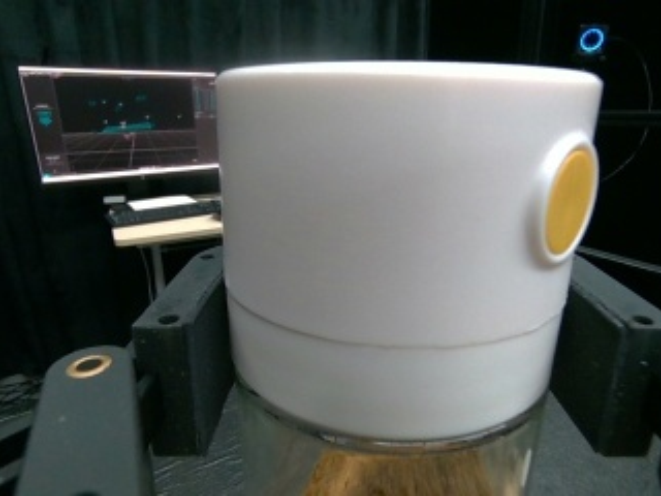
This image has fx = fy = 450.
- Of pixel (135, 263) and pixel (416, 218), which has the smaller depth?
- pixel (416, 218)
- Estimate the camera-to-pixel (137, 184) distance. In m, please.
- 1.60 m
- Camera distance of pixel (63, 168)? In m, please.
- 1.42 m
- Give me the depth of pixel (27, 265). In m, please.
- 1.60 m
